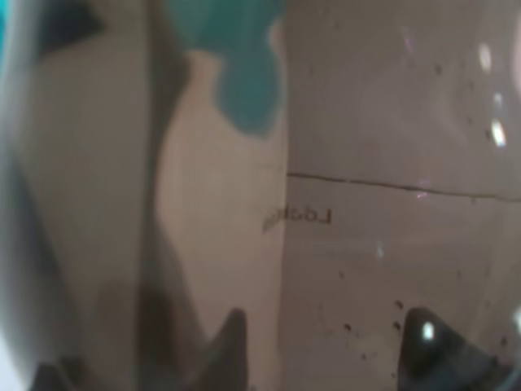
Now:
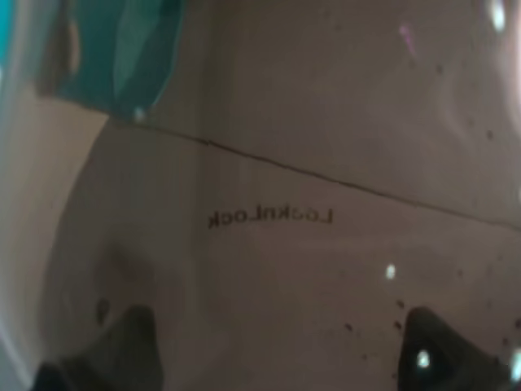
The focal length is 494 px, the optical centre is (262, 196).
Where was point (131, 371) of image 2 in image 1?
on the gripper
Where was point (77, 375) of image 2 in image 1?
on the gripper
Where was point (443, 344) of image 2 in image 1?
on the gripper
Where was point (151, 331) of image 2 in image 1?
on the gripper
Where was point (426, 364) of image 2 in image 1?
on the gripper
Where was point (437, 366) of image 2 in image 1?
on the gripper
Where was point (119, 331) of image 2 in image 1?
on the gripper
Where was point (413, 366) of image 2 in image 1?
on the gripper
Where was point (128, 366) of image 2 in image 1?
on the gripper
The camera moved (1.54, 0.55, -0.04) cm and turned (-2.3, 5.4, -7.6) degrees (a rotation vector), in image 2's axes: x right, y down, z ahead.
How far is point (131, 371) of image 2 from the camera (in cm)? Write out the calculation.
In image 1: it moves with the camera, so can't triangulate
Estimated depth ≈ 9.8 cm
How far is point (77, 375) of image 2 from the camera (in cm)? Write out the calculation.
In image 1: it moves with the camera, so can't triangulate
Estimated depth ≈ 8.7 cm
